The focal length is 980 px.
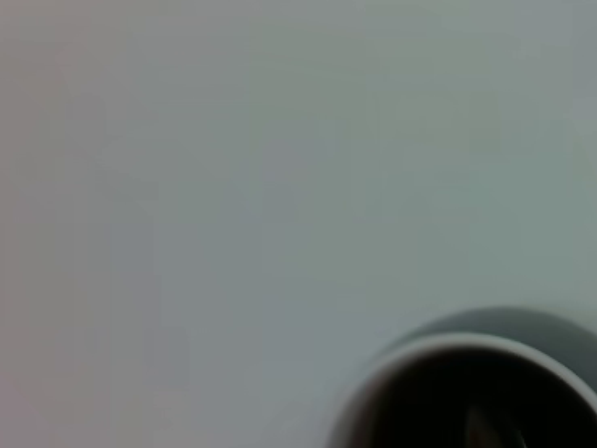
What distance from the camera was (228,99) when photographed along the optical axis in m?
0.355

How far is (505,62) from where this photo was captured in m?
0.320

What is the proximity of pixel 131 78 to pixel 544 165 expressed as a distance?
6.16 inches

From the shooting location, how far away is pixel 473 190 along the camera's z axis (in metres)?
0.320

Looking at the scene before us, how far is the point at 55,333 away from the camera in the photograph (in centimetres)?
37.2

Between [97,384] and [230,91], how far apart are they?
116 mm

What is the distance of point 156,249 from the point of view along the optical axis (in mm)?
361

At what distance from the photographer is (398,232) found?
0.328 metres

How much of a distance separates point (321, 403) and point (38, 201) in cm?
13.5

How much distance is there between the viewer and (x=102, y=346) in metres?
0.365

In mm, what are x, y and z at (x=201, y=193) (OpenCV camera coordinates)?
(-35, -11, 357)

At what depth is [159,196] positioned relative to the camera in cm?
36.2

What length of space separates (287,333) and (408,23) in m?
0.114

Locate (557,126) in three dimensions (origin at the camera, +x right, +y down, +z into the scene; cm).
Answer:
(8.3, -3.1, 31.3)

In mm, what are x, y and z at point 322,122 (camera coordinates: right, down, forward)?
(8, -36, 342)

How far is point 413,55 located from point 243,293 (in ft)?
0.333

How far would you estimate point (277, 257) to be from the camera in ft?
1.127

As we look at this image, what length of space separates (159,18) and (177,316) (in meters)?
0.110
